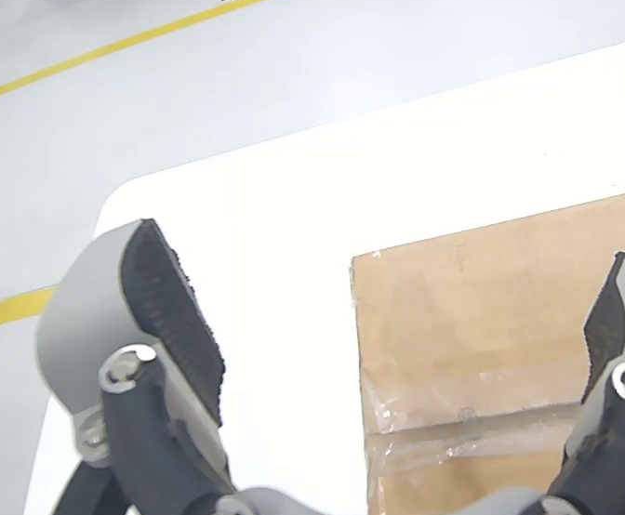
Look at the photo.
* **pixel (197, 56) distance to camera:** 2.1 m
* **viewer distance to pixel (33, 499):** 0.5 m
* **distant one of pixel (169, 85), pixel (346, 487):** Pixel (169, 85)
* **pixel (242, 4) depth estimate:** 2.2 m
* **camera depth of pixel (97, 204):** 1.8 m
